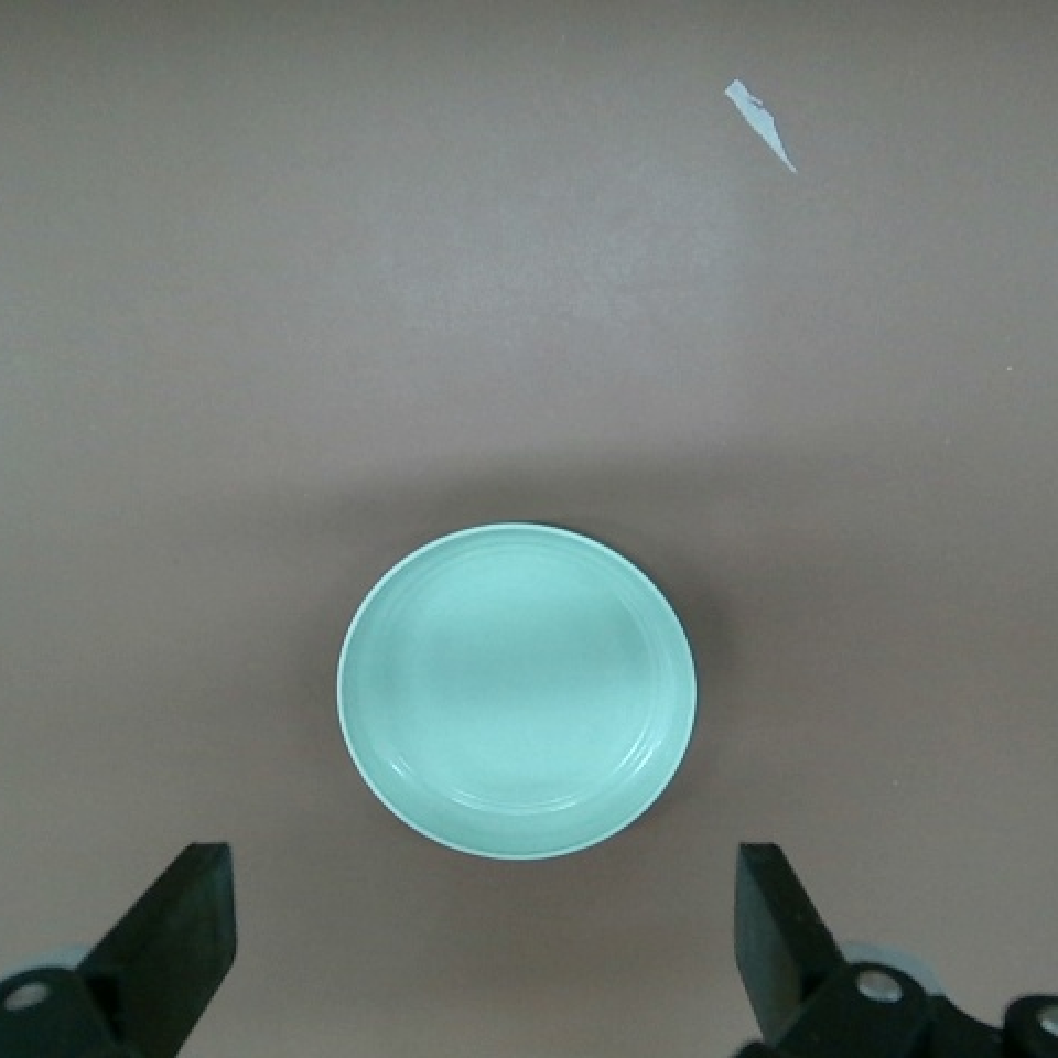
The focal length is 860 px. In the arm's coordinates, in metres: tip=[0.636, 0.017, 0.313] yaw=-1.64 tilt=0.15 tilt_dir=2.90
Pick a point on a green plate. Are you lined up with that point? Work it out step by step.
Green plate: pixel (516, 671)
Spot straight below the gripper: (534, 527)
Gap right in the picture ≈ -0.013 m
Gap up in the picture ≈ -0.086 m
Picture right, in the arm's axes = (cos(yaw), sin(yaw)) = (cos(-1.64), sin(-1.64)) = (-0.069, -0.998)
Picture up, in the arm's axes = (-sin(yaw), cos(yaw)) = (0.998, -0.069)
Move = gap right · picture right + gap up · picture up = -0.013 · (-0.069, -0.998) + (-0.086) · (0.998, -0.069) = (-0.085, 0.019) m
New position = tip + move = (0.636, 0.017) + (-0.085, 0.019) = (0.551, 0.036) m
Distance to move = √((-0.085)² + 0.019²) = 0.087 m
Lined up (within 0.02 m)? 0.087 ≥ 0.02, so no
